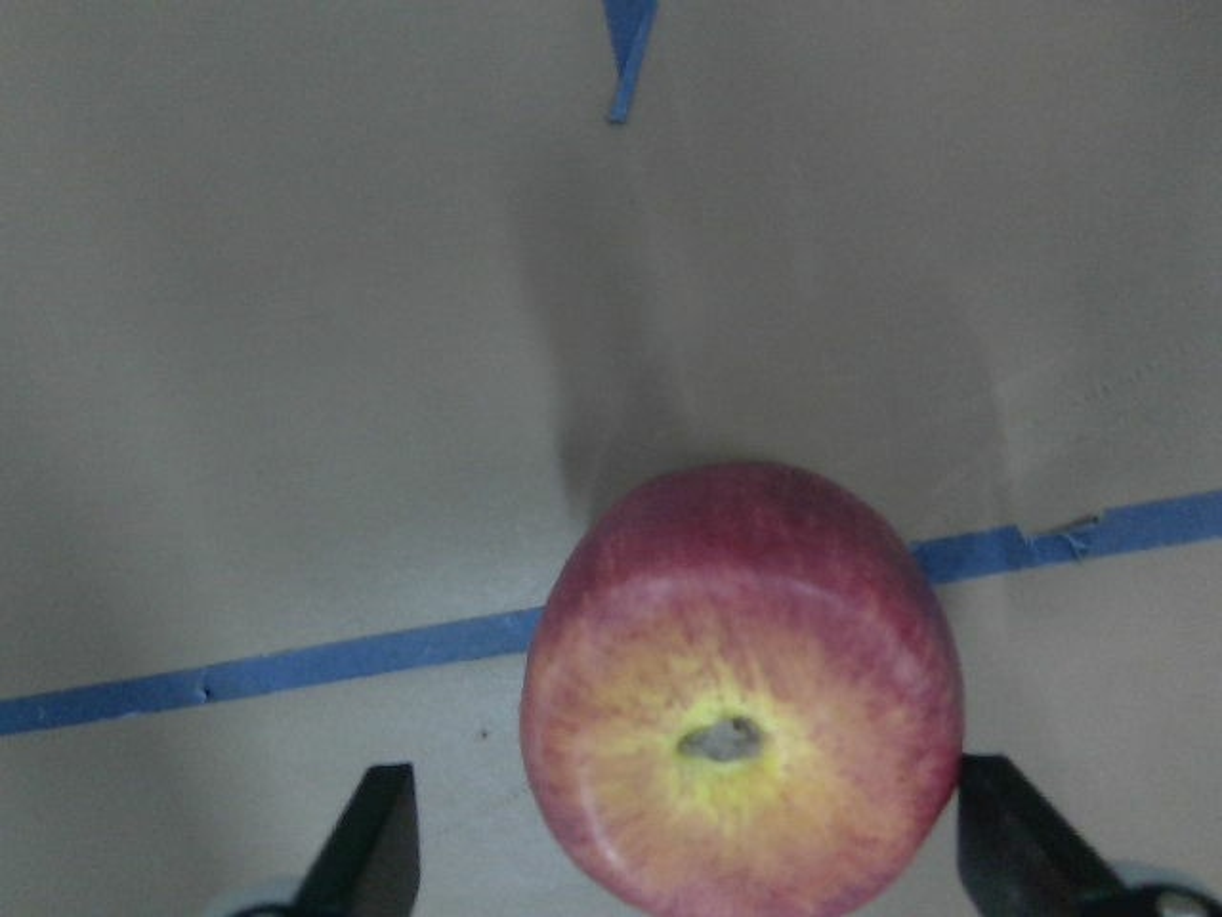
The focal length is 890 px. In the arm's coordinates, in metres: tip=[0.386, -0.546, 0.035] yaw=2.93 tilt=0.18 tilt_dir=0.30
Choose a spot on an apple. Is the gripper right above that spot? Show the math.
Apple: at (739, 688)
Where the gripper would land: (680, 778)
Error right in the picture ≈ 0.011 m
Error up in the picture ≈ 0.028 m
Picture right, in the arm's axes = (cos(yaw), sin(yaw)) = (cos(2.93), sin(2.93)) = (-0.978, 0.210)
Picture up, in the arm's axes = (-sin(yaw), cos(yaw)) = (-0.210, -0.978)
Move = error right × picture right + error up × picture up = 0.011 × (-0.978, 0.210) + 0.028 × (-0.210, -0.978) = (-0.017, -0.025) m
New position = tip + move = (0.386, -0.546) + (-0.017, -0.025) = (0.369, -0.571) m
Length of the move = √((-0.017)² + (-0.025)²) = 0.030 m
Lined up (within 0.02 m)? 0.030 ≥ 0.02, so no
